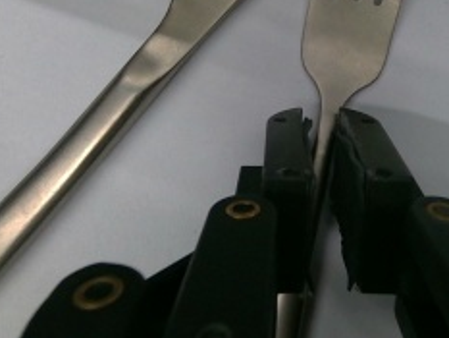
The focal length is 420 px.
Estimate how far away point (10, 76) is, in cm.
11.5
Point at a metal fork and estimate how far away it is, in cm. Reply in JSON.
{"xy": [353, 12], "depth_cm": 11.0}
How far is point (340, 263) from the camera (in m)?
0.105
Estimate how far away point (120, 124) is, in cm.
11.2
